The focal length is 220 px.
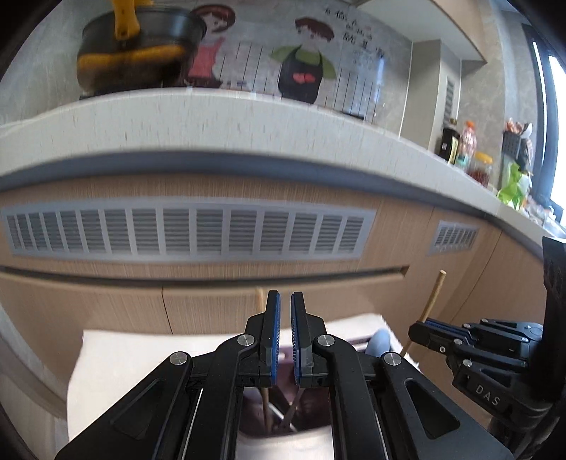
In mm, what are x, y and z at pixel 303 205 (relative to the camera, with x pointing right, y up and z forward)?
(23, 40, 250)

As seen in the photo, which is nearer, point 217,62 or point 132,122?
point 132,122

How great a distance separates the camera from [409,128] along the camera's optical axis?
0.788m

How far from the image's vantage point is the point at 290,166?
223 mm

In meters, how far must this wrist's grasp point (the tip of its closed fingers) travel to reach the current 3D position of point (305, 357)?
0.061

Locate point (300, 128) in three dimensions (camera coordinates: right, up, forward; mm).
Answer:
(15, 103, 183)

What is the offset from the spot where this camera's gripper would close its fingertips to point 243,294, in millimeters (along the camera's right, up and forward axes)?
(-56, -43, 162)

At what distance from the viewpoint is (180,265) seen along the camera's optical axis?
0.784 ft

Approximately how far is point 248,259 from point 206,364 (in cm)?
19.8

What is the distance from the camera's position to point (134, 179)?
0.580ft

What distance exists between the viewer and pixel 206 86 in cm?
56.0

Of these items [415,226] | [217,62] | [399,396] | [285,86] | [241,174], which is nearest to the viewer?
[399,396]

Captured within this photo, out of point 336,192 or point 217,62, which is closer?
point 336,192

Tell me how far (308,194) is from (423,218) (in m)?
0.242

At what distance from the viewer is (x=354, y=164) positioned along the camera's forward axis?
0.712 feet

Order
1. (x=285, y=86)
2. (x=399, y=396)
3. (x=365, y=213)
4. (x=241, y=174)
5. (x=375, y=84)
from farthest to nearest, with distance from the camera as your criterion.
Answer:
(x=375, y=84) > (x=285, y=86) > (x=365, y=213) > (x=241, y=174) > (x=399, y=396)

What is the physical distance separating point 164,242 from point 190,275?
0.178 feet

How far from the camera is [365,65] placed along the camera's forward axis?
64.6cm

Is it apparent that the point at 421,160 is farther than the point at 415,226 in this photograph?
No

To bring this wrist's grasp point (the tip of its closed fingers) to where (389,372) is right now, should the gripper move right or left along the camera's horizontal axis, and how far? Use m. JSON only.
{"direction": "right", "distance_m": 0.035}

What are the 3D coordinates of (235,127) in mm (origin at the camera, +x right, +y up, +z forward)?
(-41, 96, 166)

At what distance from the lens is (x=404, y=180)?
0.816 ft

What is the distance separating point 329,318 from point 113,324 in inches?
14.78

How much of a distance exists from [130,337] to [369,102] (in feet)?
3.497

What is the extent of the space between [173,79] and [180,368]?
508 millimetres

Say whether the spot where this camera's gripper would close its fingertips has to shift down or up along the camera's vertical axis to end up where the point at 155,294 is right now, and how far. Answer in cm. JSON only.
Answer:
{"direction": "down", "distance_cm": 4.1}

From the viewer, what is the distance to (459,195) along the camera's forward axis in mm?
305
